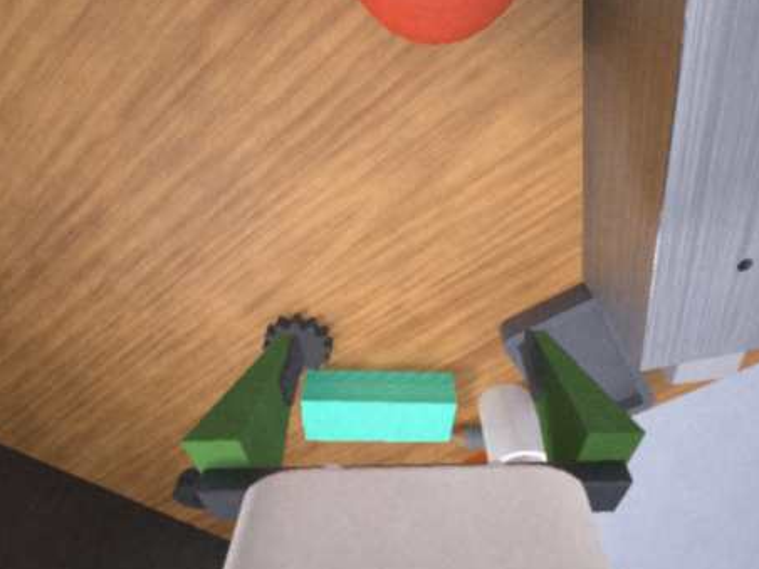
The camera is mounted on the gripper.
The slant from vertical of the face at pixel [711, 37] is 90°.
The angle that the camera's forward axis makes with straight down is 34°.
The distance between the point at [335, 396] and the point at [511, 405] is 12.4 centimeters.
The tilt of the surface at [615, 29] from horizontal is 90°.
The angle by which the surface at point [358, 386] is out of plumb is 0°.
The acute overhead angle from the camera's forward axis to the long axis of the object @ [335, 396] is 89°.
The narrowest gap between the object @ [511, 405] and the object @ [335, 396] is 2.4 centimeters.
